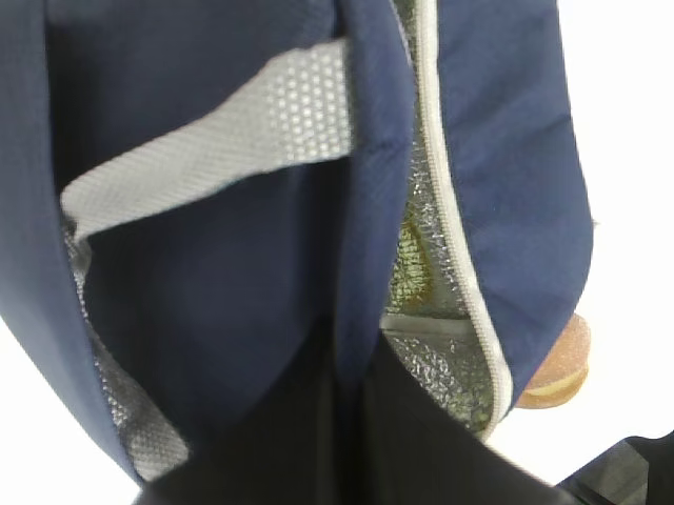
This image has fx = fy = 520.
Say the depth of the point at <22, 487>. Answer: Somewhere near 28.4 cm.
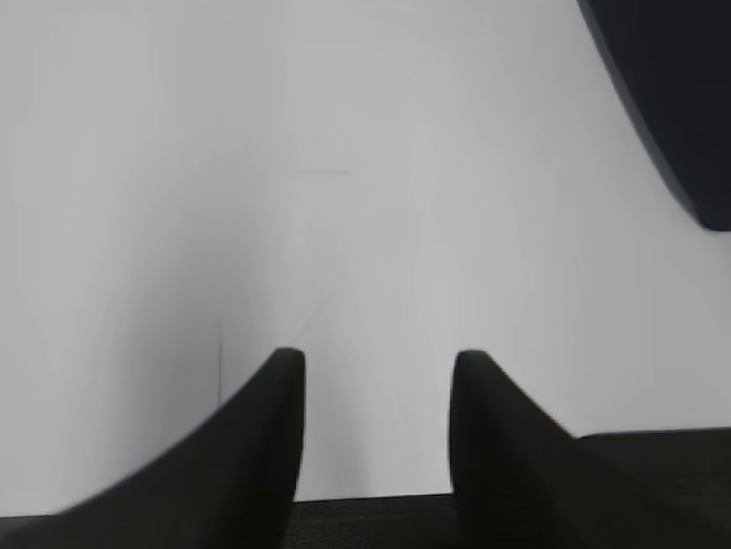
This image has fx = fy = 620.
Say the depth of the point at <232, 109>. Answer: Somewhere near 39.2 cm.
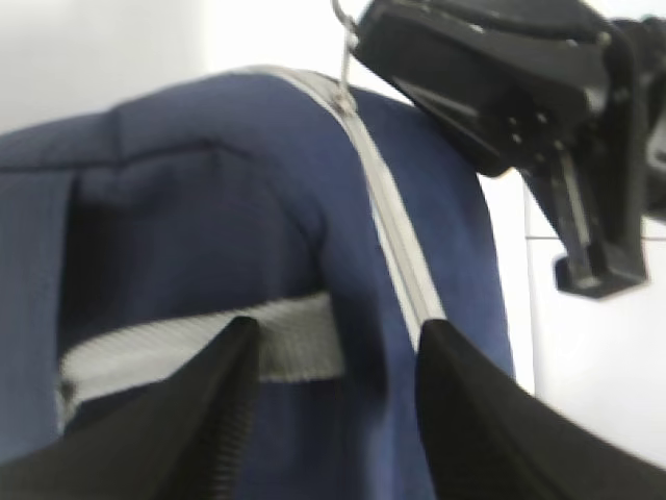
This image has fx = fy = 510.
Say the depth of the point at <36, 106>. Answer: Somewhere near 26.9 cm.
